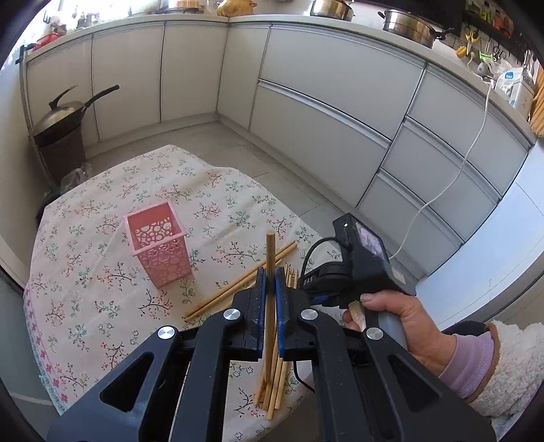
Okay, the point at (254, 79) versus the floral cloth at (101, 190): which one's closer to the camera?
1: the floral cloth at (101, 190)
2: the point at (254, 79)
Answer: 1
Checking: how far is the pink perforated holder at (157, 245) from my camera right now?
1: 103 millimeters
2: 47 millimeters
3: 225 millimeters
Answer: 3
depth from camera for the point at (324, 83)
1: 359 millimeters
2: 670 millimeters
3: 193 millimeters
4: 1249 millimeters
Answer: 2
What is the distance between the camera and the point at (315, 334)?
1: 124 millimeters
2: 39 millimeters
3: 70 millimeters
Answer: 3
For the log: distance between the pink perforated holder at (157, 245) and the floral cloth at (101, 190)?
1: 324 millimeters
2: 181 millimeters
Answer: 1
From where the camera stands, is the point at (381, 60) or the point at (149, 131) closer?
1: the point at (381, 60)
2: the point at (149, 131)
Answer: 1
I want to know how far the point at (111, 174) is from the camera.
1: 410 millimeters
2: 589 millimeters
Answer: 1
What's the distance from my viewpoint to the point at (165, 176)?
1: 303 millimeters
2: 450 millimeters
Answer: 2
